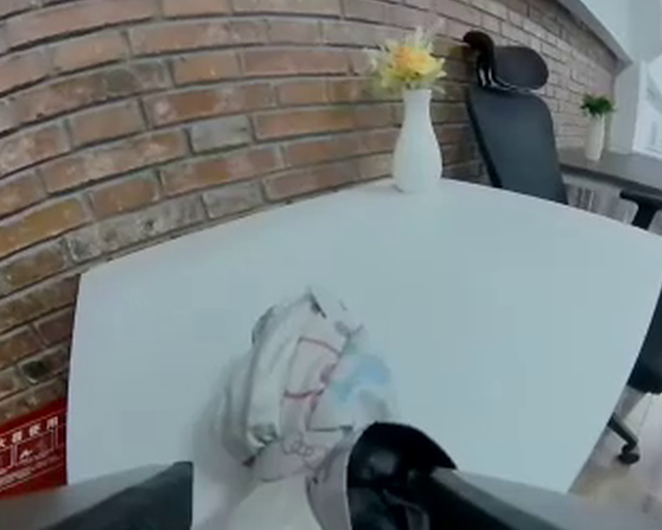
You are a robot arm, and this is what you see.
estimated depth of the office chair at pixel column 522, row 110 - 861 mm
measured depth of the umbrella at pixel column 297, row 383 - 136 mm
the spot at column 596, row 308 depth - 267 mm
camera-to-spot at column 197, row 114 distance - 505 mm
greater camera distance (the spot at column 191, row 127, the spot at column 206, row 381) - The spot at column 191, row 127
viewer distance to the spot at column 137, row 137 - 458 mm
the spot at column 338, row 263 z distance from camera - 387 mm
camera-to-spot at column 295, row 167 distance - 648 mm
